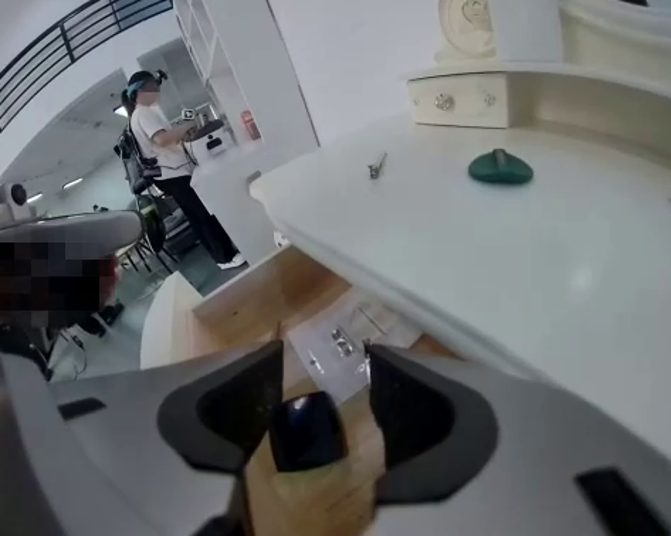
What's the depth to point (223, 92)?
95.1 cm
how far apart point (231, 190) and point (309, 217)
78.7 cm
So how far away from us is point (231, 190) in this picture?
80.2 cm
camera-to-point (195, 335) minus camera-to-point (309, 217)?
3.0 cm
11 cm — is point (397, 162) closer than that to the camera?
no
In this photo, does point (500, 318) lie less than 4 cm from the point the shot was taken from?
no
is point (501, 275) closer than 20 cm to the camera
yes
